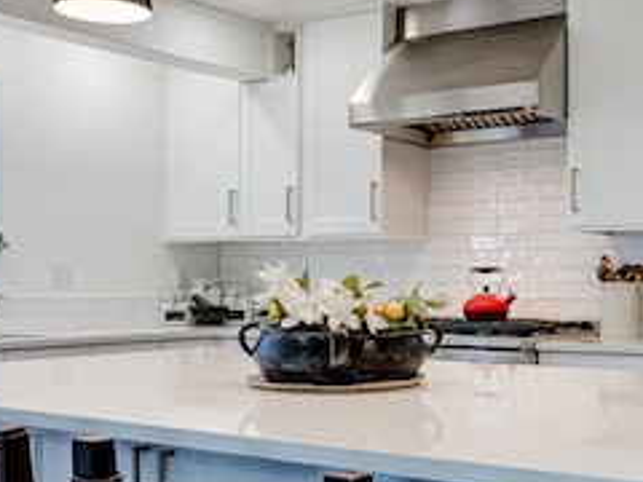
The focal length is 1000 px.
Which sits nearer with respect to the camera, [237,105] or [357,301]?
[357,301]

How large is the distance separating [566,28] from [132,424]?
10.3 ft

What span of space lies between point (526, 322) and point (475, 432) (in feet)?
9.38

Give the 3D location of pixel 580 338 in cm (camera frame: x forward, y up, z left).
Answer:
(405, -41, -108)

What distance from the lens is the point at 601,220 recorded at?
404cm

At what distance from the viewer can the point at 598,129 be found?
4018 mm

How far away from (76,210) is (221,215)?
2.37 ft

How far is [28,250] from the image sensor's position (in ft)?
16.4

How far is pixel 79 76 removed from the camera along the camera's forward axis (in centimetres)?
525

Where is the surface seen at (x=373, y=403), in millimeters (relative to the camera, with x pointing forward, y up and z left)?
(1884, -308, -101)

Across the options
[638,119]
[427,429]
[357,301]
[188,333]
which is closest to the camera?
[427,429]

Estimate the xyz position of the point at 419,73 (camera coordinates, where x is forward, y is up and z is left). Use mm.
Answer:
(4473, 743, -443)

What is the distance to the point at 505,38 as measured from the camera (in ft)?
14.2

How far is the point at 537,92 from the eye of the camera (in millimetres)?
3992

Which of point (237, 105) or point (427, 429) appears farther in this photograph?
point (237, 105)

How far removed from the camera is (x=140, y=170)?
555 centimetres

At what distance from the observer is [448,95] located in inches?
167

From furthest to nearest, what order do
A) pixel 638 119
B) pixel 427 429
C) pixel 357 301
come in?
pixel 638 119 > pixel 357 301 > pixel 427 429

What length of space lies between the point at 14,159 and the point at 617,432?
403 centimetres

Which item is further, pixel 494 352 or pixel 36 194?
pixel 36 194

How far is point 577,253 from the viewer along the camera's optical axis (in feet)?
15.0

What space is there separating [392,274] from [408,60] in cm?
117

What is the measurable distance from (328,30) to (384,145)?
2.19 feet
